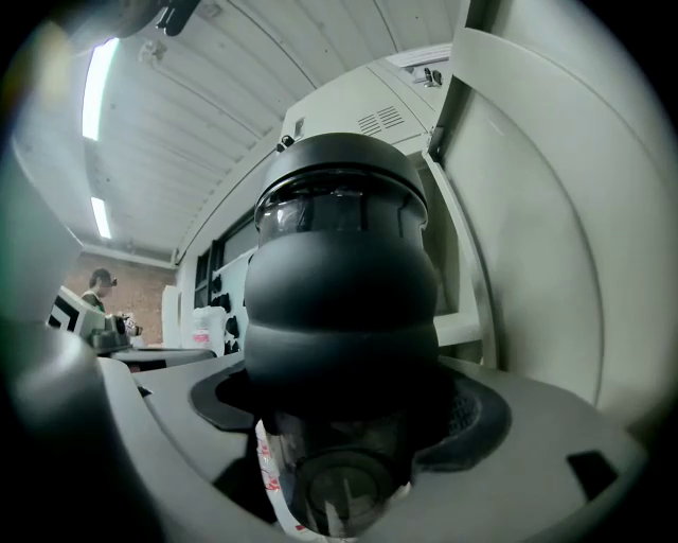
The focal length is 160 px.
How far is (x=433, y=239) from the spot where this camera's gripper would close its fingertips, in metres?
0.519

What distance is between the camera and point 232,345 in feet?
5.661

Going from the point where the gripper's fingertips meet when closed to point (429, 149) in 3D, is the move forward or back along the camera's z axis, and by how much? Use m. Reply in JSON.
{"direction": "forward", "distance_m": 0.043}

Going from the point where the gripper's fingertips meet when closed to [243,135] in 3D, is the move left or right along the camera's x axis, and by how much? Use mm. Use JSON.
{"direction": "left", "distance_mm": 1052}

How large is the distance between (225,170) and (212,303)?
6.612ft

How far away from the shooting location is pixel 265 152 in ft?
4.426

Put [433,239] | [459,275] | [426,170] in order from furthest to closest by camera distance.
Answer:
[433,239]
[459,275]
[426,170]

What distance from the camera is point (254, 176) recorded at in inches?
58.98

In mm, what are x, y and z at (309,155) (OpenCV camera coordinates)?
(-16, -59, 70)

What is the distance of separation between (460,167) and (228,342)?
8.025ft

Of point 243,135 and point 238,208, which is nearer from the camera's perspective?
point 243,135

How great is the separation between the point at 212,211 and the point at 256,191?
87.4 cm

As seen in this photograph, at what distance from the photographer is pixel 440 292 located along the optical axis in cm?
49.1

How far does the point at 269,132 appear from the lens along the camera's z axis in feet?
4.282

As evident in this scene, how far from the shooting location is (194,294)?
2.721 meters

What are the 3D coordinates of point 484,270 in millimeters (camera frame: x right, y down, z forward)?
(134, -1, 121)

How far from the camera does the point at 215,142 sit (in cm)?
120.9

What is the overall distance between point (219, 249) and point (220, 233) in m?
0.307

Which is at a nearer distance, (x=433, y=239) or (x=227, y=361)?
(x=227, y=361)

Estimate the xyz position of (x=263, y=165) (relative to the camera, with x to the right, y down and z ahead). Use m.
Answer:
(-0.820, -1.111, 1.403)

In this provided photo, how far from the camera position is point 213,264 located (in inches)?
94.59

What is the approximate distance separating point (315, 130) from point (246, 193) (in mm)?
1924

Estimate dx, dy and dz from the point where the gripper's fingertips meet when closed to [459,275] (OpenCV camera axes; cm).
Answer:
(22.5, -4.7, 15.3)

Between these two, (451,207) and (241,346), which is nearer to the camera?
(451,207)

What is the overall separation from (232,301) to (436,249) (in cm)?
231.0

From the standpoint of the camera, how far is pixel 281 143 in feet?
0.898

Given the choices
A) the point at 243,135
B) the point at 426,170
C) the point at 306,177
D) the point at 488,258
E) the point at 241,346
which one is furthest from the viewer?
the point at 241,346
